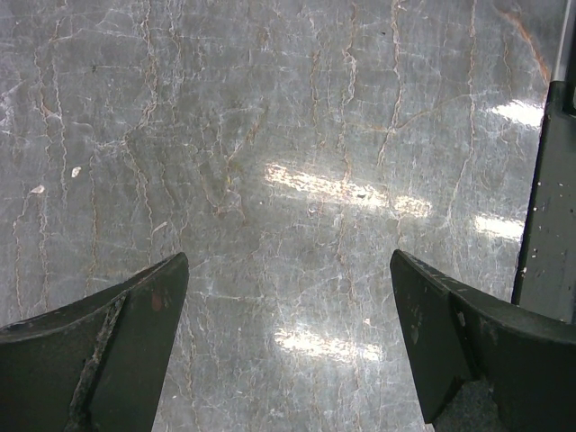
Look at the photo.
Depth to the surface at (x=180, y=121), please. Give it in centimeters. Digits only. 25.0
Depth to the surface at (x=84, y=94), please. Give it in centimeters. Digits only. 23.8
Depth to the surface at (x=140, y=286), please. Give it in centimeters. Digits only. 10.5
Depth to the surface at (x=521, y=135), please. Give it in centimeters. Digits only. 30.4
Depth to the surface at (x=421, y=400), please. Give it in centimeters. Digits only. 11.6
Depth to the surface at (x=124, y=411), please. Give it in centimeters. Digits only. 9.3
